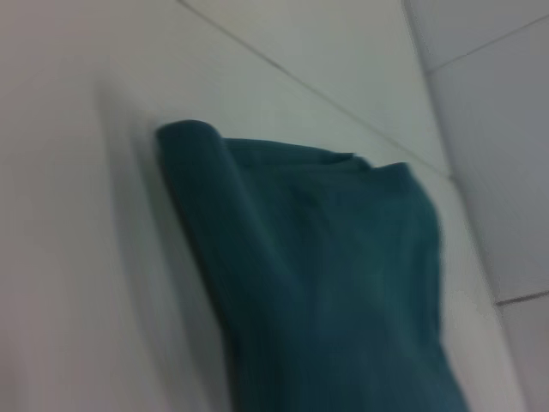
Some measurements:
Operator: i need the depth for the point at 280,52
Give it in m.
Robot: about 0.445 m
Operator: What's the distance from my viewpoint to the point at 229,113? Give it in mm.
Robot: about 350 mm
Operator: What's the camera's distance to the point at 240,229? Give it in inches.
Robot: about 10.3 in
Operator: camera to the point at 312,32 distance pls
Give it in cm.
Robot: about 51.8 cm
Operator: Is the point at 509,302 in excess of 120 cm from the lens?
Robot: no
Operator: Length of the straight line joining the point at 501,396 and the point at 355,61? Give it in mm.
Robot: about 430 mm
